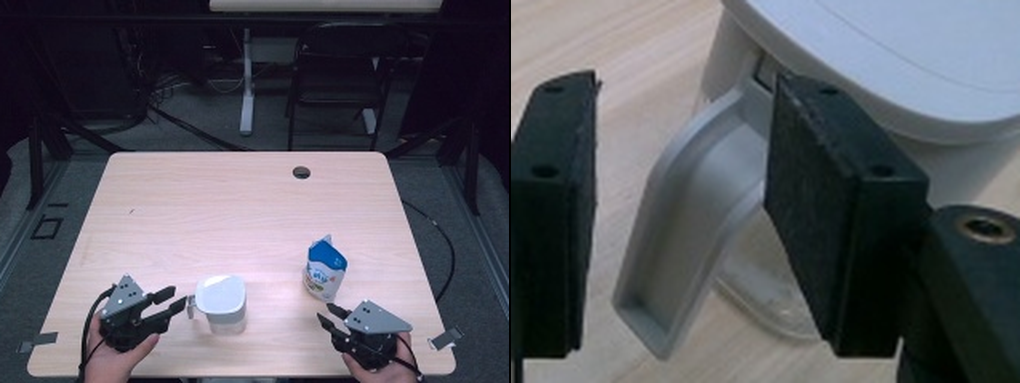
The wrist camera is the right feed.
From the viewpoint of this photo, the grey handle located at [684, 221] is 14.3 centimetres away.
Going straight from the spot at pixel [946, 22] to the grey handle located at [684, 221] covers 6.7 centimetres.
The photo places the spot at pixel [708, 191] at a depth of 13.7 centimetres.
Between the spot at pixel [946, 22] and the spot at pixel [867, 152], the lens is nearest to the spot at pixel [867, 152].
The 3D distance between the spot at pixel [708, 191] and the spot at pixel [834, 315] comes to 5.5 centimetres.
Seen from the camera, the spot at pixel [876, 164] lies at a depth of 8.3 centimetres.
